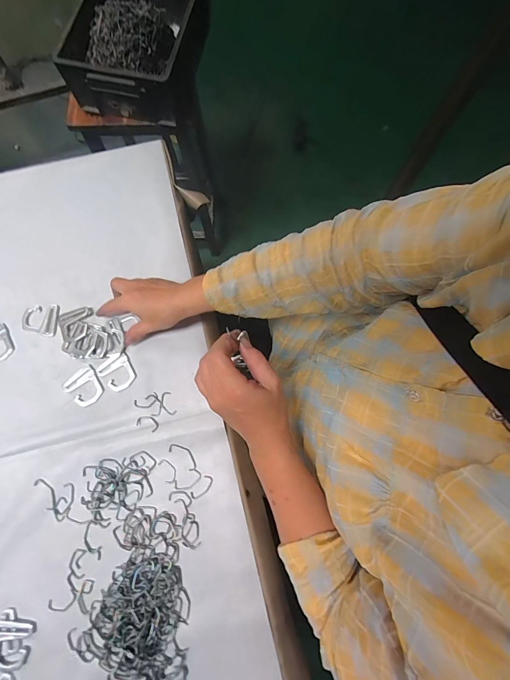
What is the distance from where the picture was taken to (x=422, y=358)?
0.256m

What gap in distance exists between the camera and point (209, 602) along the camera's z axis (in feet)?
1.308

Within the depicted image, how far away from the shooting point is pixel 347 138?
1602 millimetres

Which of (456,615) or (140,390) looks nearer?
(456,615)

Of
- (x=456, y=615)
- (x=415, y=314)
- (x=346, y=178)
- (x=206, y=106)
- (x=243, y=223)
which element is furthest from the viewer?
(x=346, y=178)

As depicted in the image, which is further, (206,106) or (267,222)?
(267,222)

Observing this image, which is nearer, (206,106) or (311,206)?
(206,106)

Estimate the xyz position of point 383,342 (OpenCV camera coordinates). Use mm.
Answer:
(120, 2, 292)

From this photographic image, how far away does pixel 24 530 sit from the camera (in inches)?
16.26

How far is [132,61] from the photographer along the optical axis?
67.1 centimetres

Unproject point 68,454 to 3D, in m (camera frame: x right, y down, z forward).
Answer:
(-0.257, 0.158, 0.432)

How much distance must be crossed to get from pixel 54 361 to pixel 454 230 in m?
0.510

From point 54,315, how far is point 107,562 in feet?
1.148

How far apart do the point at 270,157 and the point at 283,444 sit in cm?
168.1

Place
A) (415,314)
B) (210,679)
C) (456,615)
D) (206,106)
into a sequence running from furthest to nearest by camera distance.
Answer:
1. (206,106)
2. (210,679)
3. (415,314)
4. (456,615)

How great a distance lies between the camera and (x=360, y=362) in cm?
30.5

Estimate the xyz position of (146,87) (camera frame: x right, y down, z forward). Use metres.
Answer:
(-0.224, -0.524, 0.651)

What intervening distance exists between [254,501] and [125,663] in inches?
9.06

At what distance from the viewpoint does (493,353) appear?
0.188 meters

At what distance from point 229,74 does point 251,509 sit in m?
1.400

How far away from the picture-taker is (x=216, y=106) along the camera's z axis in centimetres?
128.6

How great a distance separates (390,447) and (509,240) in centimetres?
16.4

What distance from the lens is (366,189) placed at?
1.872 m
